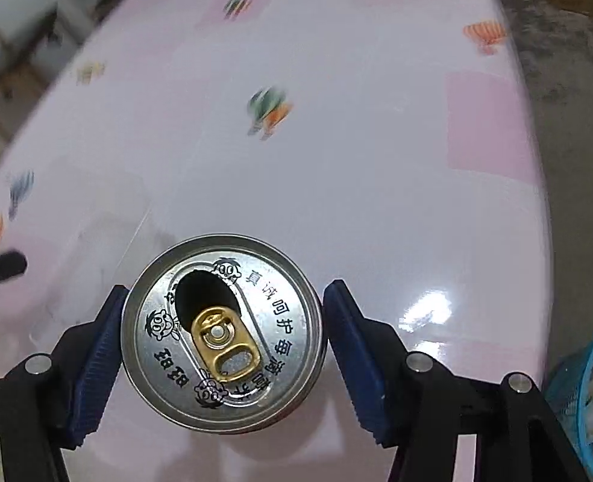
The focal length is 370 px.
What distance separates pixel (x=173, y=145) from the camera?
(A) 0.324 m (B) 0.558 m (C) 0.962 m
A

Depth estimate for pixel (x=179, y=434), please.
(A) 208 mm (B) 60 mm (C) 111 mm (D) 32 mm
A

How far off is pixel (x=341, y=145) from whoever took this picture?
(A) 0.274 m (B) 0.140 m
A

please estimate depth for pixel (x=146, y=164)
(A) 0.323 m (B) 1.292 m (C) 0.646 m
A

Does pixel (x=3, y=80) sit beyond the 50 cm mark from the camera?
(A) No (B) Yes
B

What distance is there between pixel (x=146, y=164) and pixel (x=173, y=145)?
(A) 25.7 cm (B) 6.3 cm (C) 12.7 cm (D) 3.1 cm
D

